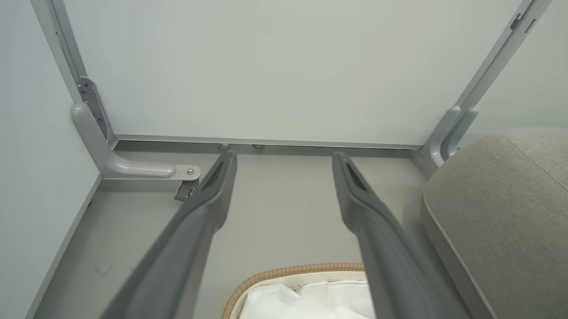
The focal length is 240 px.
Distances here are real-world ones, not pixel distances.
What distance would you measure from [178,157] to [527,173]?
764 millimetres

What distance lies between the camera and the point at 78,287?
1.397ft

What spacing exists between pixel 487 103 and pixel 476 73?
0.134m

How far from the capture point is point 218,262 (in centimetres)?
50.5

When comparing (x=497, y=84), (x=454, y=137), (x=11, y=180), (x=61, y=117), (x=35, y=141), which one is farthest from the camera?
(x=454, y=137)

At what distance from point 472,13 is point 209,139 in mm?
701

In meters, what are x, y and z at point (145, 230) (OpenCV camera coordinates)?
(-0.305, 0.157, 0.522)

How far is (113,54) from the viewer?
459 millimetres

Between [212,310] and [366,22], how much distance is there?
650 mm

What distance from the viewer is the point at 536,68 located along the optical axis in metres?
0.638

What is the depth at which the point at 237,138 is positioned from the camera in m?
0.662

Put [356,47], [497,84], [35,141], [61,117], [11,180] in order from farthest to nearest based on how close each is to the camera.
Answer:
[497,84] > [356,47] > [61,117] > [35,141] > [11,180]

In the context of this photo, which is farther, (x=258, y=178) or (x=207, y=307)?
(x=258, y=178)

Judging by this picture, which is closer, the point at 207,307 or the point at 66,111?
the point at 66,111

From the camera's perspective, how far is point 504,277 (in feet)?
1.275

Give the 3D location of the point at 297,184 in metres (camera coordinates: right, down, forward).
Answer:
(0.038, 0.070, 0.688)

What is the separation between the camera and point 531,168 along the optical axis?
0.381 m

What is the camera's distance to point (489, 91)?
677 mm

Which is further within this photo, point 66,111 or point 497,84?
point 497,84

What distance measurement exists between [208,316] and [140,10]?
0.577 m

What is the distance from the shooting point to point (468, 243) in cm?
45.5

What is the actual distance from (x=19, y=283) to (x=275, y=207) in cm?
46.9

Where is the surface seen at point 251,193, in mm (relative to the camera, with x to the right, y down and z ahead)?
(-87, 91, 640)
